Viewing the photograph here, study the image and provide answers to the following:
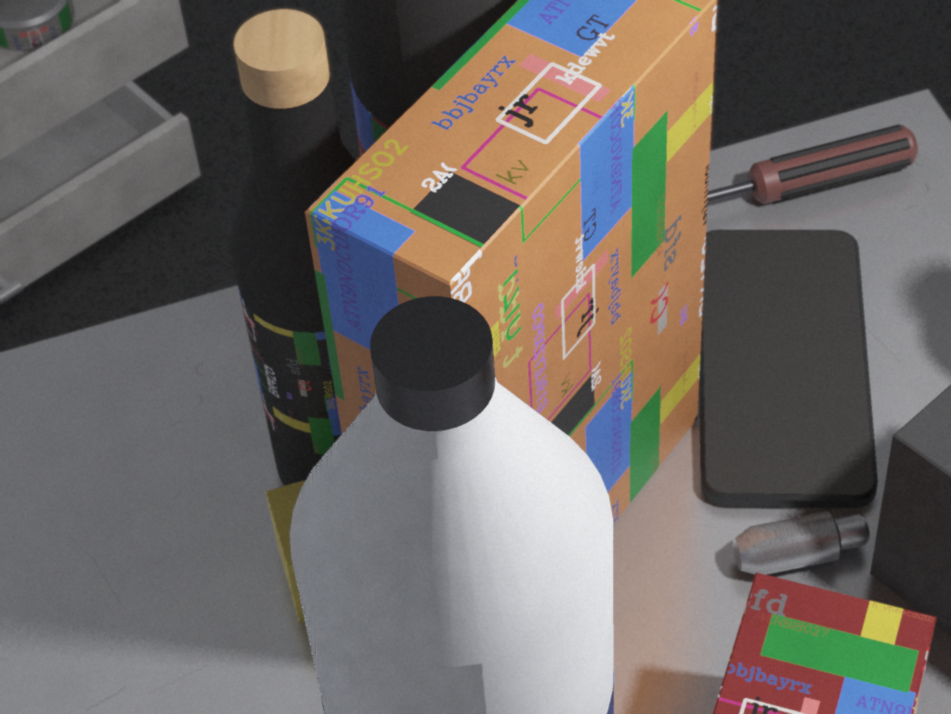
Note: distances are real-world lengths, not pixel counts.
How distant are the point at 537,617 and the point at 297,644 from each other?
0.294 metres

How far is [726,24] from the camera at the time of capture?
87.76 inches

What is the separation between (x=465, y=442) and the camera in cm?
52.8

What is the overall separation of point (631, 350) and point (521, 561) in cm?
25.3

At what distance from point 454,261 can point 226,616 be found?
255 mm

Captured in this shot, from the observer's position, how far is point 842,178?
0.958 m

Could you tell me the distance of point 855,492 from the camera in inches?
33.58

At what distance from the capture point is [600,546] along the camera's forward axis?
569 mm

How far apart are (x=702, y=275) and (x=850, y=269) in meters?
0.133

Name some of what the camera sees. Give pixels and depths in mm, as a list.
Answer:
- bottle (454, 540): 539 mm
- screwdriver (826, 165): 953 mm

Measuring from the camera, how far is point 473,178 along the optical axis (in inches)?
26.12

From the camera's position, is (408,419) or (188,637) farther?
(188,637)

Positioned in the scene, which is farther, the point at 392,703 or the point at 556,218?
the point at 556,218

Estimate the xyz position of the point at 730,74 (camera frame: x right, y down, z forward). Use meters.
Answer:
(0.260, -0.288, 2.181)

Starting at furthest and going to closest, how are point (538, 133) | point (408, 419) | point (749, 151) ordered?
point (749, 151) → point (538, 133) → point (408, 419)

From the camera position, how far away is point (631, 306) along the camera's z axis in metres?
0.769

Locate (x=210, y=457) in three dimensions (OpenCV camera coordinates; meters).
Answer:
(-0.111, 0.042, 0.891)

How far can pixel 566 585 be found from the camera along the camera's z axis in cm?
55.8
